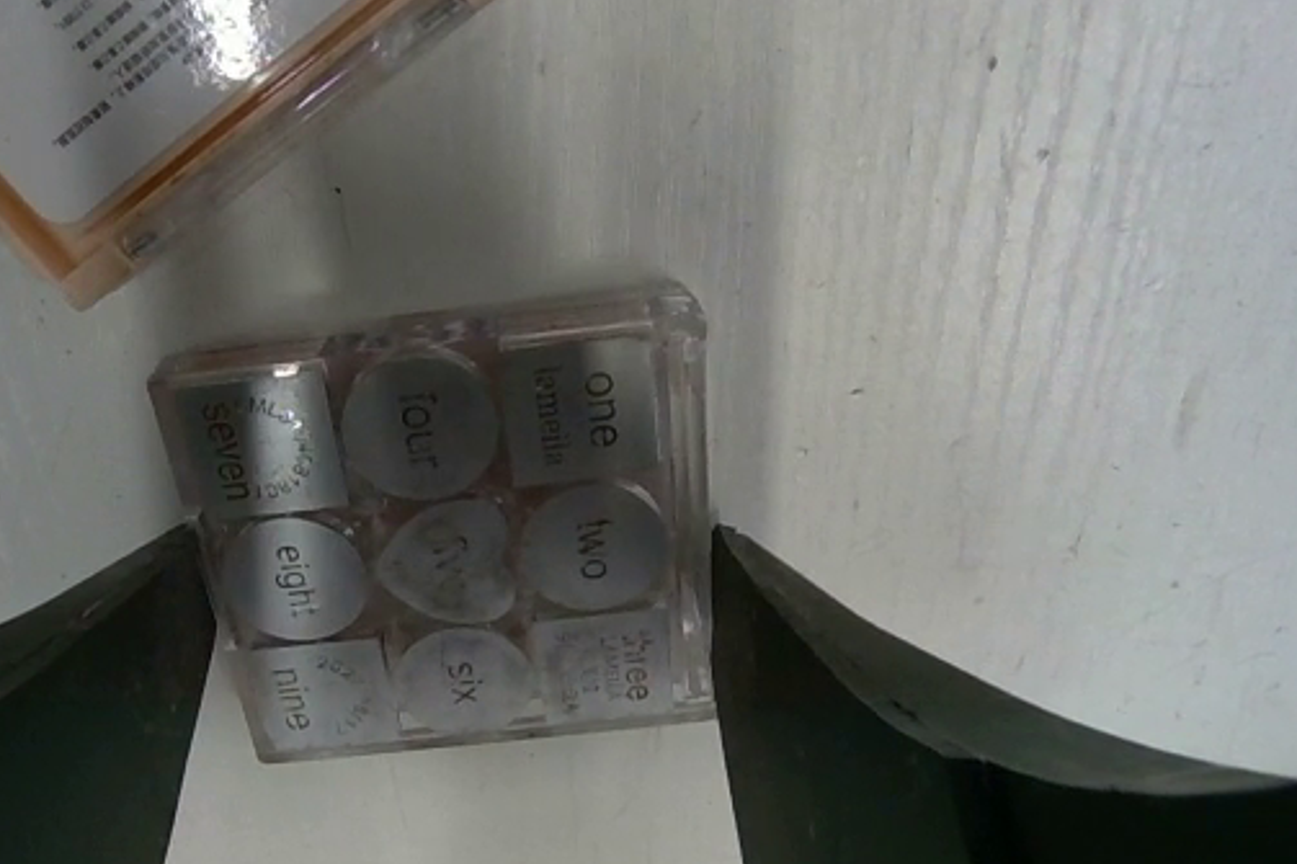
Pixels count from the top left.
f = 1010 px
Which is farther away in this picture, the silvery grid palette seen at [439, 530] or the pinkish square compact seen at [94, 11]?
the silvery grid palette
need width of the silvery grid palette seen at [439, 530]
Give it in cm. Round it. Don't use digits.
seven centimetres
What's the spatial distance between the pinkish square compact seen at [94, 11] and the silvery grid palette seen at [439, 530]? Give it in cm. Round it. Don't use digits.
seven centimetres
